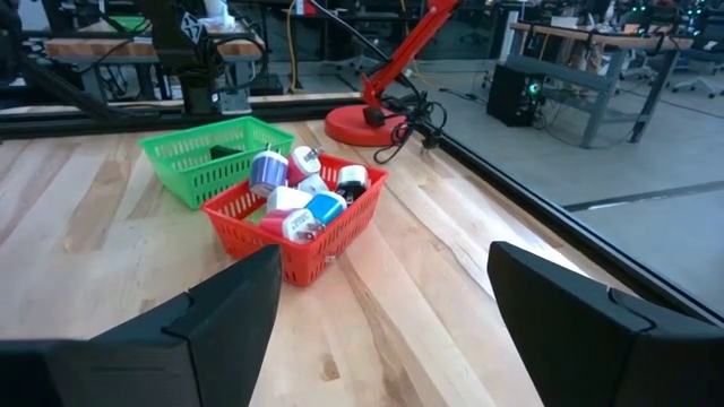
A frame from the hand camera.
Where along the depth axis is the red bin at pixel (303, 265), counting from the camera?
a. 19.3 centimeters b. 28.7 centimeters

b

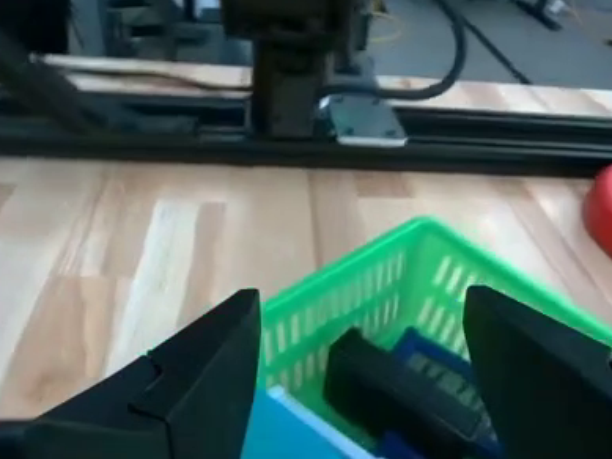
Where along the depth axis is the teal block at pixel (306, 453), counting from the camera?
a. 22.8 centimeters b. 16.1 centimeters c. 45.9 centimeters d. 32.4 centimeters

b

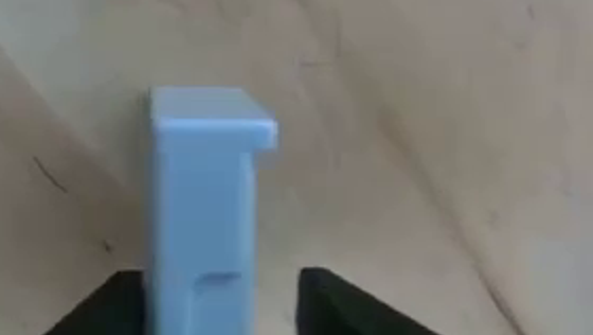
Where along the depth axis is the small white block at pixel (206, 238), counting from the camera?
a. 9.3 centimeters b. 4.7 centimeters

a

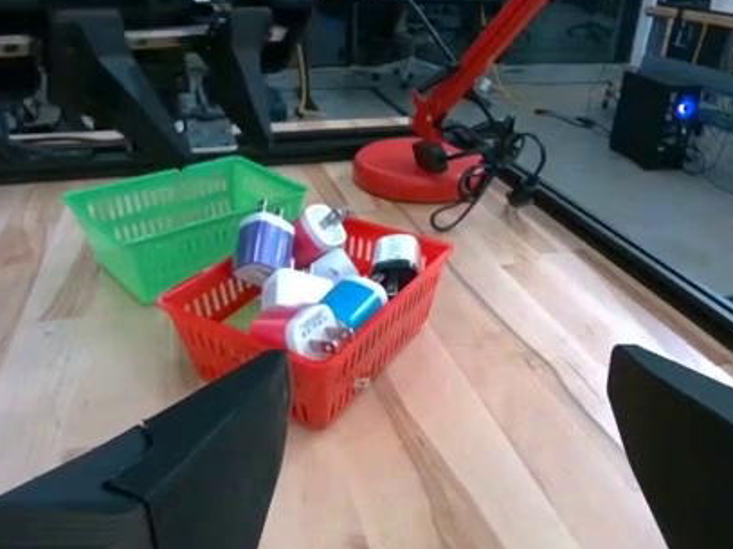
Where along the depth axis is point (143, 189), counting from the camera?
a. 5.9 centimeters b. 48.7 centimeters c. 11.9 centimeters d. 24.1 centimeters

b

